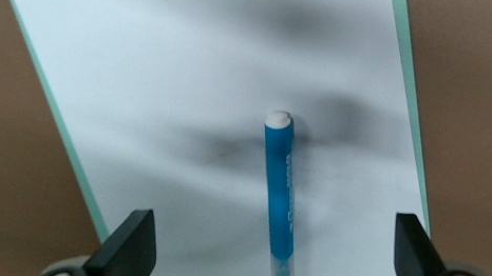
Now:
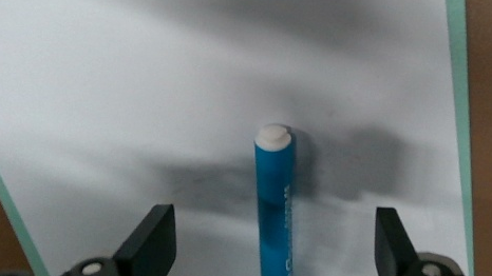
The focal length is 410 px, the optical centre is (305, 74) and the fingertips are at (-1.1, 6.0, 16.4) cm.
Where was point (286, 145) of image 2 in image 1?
[287, 125]
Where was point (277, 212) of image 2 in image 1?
[281, 174]
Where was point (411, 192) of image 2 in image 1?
[376, 151]
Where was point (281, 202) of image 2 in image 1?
[283, 167]
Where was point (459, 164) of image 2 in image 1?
[411, 129]
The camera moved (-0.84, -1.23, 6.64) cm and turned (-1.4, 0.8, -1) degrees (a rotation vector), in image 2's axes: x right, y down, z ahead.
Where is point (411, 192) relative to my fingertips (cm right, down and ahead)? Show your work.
Match in image 1: (376, 151)
Lens distortion: small
Corrected for the turn = (376, 151) rotated by (1.4, -0.8, 1) degrees = (369, 142)
Parallax in y = 142 − 192 = -50 px
Pixels from centre = 142 − 74 = 68 px
Depth = (focal length × move down − pixels from centre × move ahead) ÷ parallax = (410 × (-1.23) − 68 × 6.64) ÷ (-50) = (-504.3 − 451.52) ÷ (-50) = -955.82 ÷ (-50) = 19.1 cm
Right of the camera = (x − centre x) × depth ÷ focal length = (411 − 305) × 19.1 ÷ 410 = 4.9 cm
Down from the camera = (y − centre y) × depth ÷ focal length = (192 − 74) × 19.1 ÷ 410 = 5.5 cm
Offset = (right, down, depth) − fingertips = (4.9, 5.5, 19.1) − (-1.1, 6.0, 16.4) = (6.0, -0.5, 2.7) cm
Between the fingers? no
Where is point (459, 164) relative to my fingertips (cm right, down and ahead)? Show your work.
Match in image 1: (411, 129)
Lens distortion: small
Corrected for the turn = (411, 129) rotated by (1.4, -0.8, 1) degrees = (404, 120)
Parallax in x = 404 − 459 = -55 px
Pixels from centre = 404 − 305 = 99 px
Depth = (focal length × move right − pixels from centre × move ahead) ÷ parallax = (410 × (-0.84) − 99 × 6.64) ÷ (-55) = (-344.4 − 657.36) ÷ (-55) = -1001.76 ÷ (-55) = 18.2 cm
Right of the camera = (x − centre x) × depth ÷ focal length = (459 − 305) × 18.2 ÷ 410 = 6.8 cm
Down from the camera = (y − centre y) × depth ÷ focal length = (164 − 74) × 18.2 ÷ 410 = 4.0 cm
Offset = (right, down, depth) − fingertips = (6.8, 4.0, 18.2) − (-1.1, 6.0, 16.4) = (7.9, -2.0, 1.8) cm
Between the fingers? no
